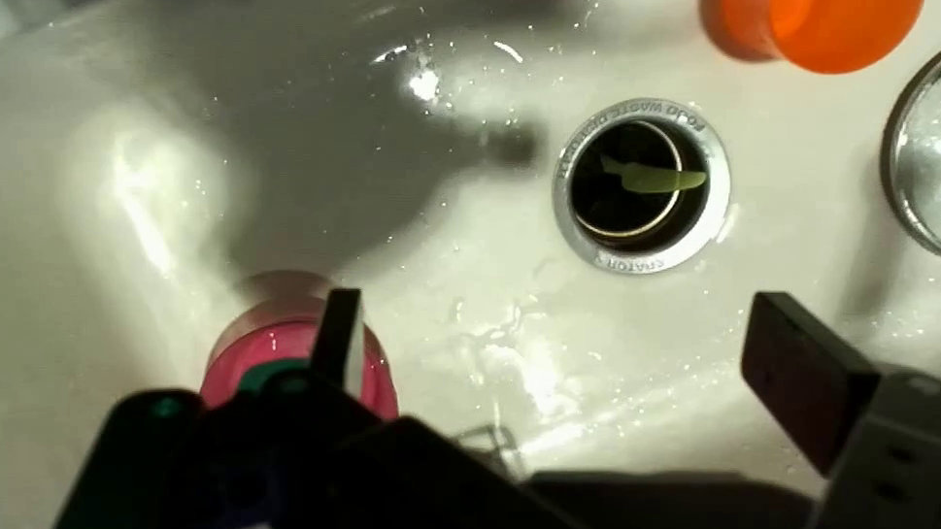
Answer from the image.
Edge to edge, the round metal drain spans 112mm.
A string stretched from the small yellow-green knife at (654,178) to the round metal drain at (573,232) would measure 61mm.
